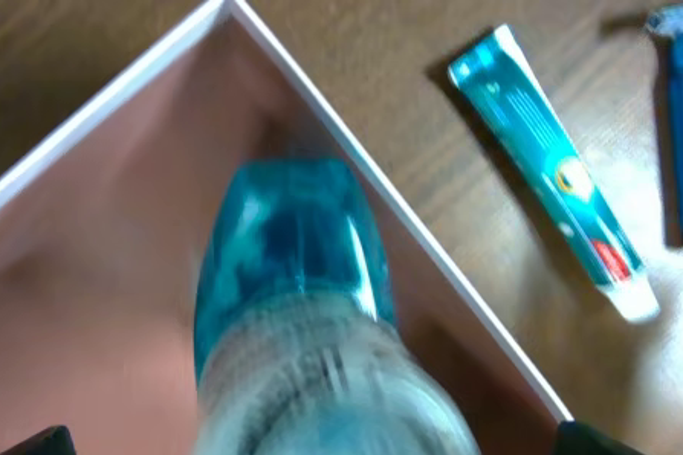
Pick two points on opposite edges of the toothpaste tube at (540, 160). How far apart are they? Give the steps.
True size ≈ 14.7 cm
Edges: (475, 45), (631, 320)
Size in pixels = √((631 − 475)² + (320 − 45)²) = 316 px
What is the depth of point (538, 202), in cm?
23.3
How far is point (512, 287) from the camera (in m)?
0.239
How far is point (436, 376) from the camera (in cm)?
23.6
